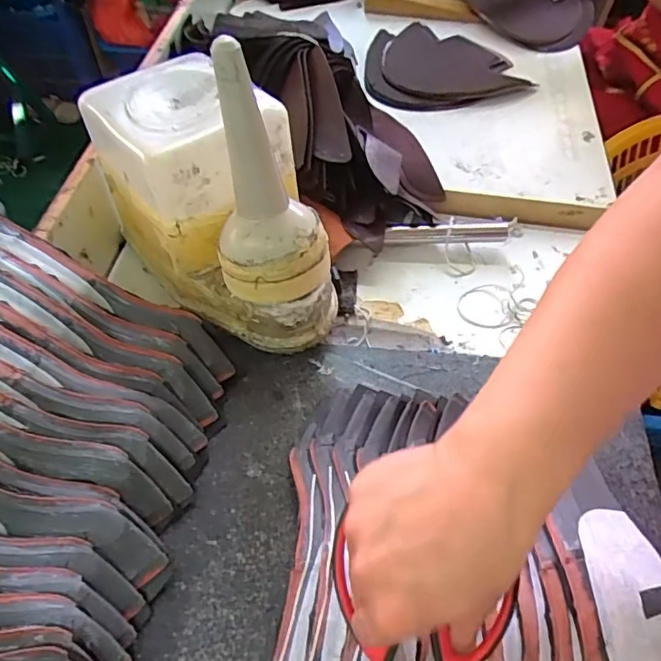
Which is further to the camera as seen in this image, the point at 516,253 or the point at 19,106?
the point at 19,106

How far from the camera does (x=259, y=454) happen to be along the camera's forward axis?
0.459 metres

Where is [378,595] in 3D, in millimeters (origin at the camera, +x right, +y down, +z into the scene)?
(23, 126, 265)

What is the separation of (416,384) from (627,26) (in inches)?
37.57

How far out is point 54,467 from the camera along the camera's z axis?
15.43 inches

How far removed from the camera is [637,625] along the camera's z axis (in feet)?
1.079

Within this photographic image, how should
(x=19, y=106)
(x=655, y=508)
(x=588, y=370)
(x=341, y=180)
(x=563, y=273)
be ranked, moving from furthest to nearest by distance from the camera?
1. (x=19, y=106)
2. (x=341, y=180)
3. (x=655, y=508)
4. (x=563, y=273)
5. (x=588, y=370)

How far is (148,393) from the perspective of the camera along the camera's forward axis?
0.452m

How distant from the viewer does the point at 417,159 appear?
0.684 metres

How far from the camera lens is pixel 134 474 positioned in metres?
0.412

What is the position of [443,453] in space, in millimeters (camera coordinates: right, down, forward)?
(57, 62, 283)

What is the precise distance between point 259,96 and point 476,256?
291 mm

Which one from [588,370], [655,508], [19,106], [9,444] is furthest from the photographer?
[19,106]

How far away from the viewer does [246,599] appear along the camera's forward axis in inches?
15.45

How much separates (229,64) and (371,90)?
1.445 feet

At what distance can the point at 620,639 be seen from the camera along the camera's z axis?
0.328 meters

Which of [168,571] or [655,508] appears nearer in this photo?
[168,571]

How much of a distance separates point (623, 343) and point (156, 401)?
336 millimetres

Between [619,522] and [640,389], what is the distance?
16.0 cm

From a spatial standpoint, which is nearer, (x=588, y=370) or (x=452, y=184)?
(x=588, y=370)

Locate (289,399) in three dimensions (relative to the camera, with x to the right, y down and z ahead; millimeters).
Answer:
(-36, 60, 490)

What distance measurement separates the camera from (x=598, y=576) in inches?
13.79

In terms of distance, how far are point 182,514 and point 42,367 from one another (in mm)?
150
